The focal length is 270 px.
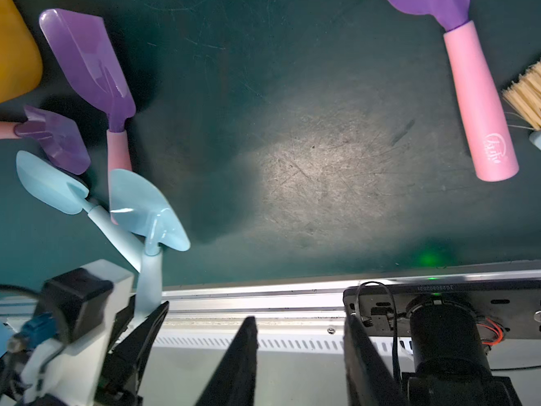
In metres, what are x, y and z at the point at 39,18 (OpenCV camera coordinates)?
(-0.211, -0.158, 0.260)

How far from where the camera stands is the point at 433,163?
216 millimetres

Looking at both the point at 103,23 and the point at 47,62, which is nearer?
the point at 103,23

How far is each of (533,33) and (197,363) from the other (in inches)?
24.08

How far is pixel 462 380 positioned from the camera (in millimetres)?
231

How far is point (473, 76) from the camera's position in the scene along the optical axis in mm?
161

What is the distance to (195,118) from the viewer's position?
264 millimetres

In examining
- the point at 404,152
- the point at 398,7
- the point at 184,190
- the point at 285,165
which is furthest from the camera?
the point at 184,190

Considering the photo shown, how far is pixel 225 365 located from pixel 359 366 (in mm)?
36

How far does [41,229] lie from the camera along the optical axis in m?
0.452

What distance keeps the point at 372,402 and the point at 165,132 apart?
0.276 metres

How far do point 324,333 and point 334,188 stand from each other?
8.12 inches

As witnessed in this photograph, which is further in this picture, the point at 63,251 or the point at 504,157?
the point at 63,251

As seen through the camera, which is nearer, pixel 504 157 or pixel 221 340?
pixel 504 157

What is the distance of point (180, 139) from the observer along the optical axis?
28.2 cm

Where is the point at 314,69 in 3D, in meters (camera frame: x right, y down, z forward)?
(0.035, -0.098, 0.207)

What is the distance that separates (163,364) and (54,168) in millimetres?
409

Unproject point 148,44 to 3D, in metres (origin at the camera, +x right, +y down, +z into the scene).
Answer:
(-0.105, -0.129, 0.240)

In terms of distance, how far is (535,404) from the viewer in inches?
12.61

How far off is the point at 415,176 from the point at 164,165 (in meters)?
0.253

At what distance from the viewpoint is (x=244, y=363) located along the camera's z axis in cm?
7.7

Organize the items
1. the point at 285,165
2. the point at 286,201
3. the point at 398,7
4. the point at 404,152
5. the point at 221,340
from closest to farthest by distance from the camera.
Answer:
the point at 398,7
the point at 404,152
the point at 285,165
the point at 286,201
the point at 221,340

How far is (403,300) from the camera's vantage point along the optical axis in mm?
292
